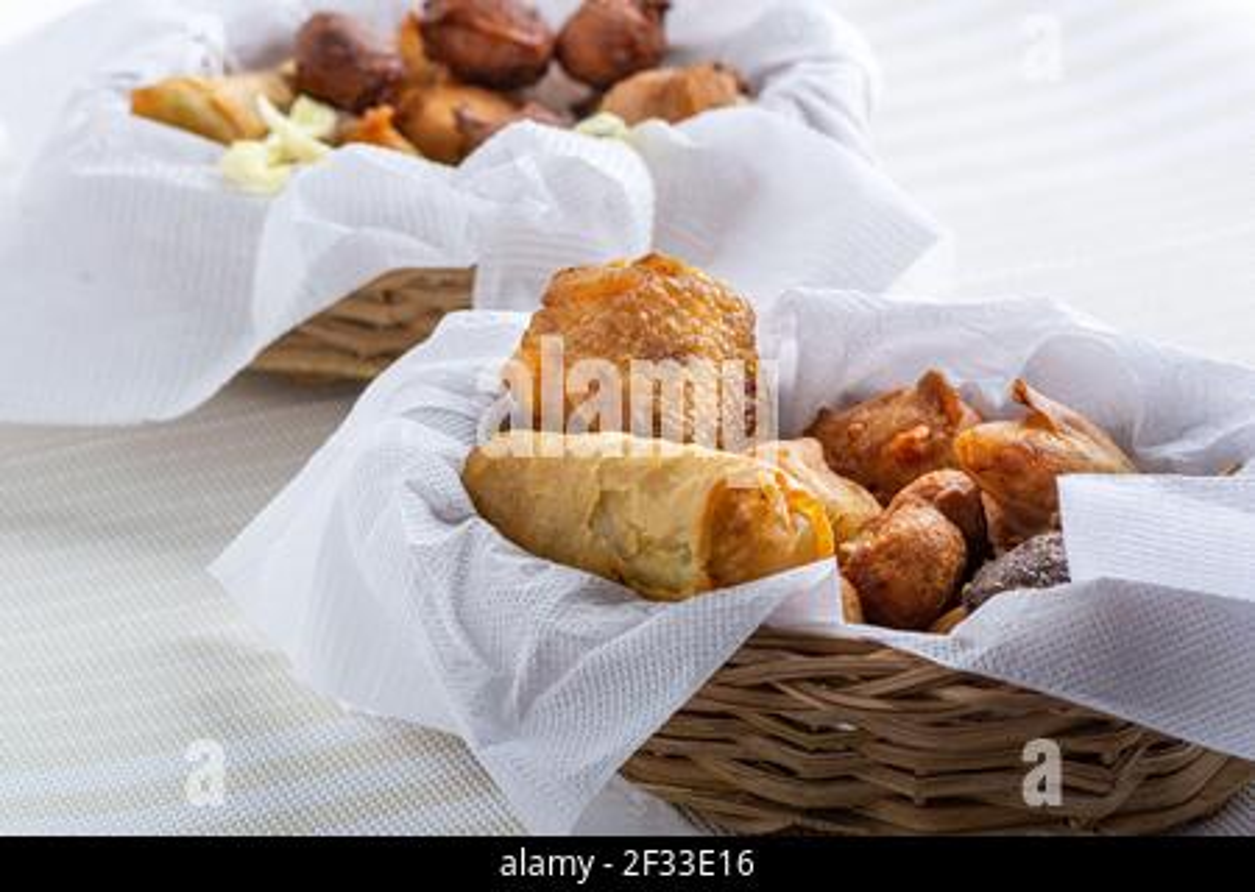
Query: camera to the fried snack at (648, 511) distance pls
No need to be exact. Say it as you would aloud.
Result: Ninety-seven centimetres.
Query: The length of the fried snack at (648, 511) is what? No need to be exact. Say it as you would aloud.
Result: Nine centimetres.
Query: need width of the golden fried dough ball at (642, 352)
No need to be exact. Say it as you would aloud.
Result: Six centimetres.
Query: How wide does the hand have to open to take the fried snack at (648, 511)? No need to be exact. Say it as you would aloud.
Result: Four centimetres.
